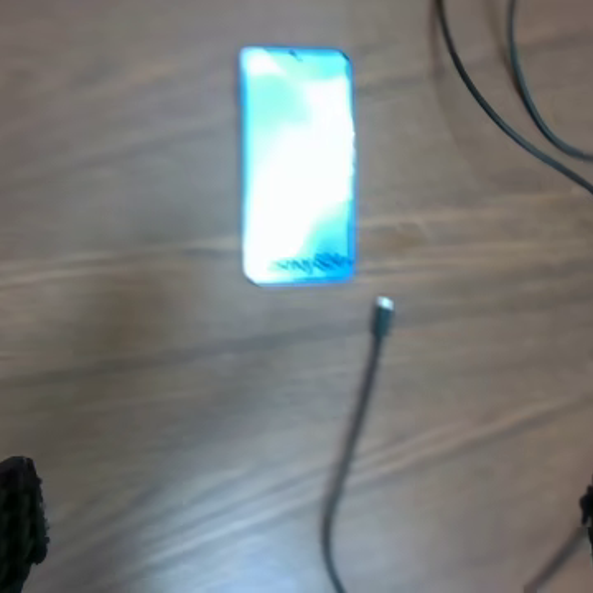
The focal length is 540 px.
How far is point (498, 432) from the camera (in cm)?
41.7
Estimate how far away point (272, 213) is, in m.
0.365
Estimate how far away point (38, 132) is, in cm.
34.2
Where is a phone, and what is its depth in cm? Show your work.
Pixel: (297, 93)
Edge pixels: (296, 47), (300, 283)
Apparent size = √((300 − 296)² + (283 − 47)²) = 236 px
True size ≈ 15.9 cm
Distance = focal length × true size ÷ apparent size = 540 × 15.9 ÷ 236 = 36.4 cm
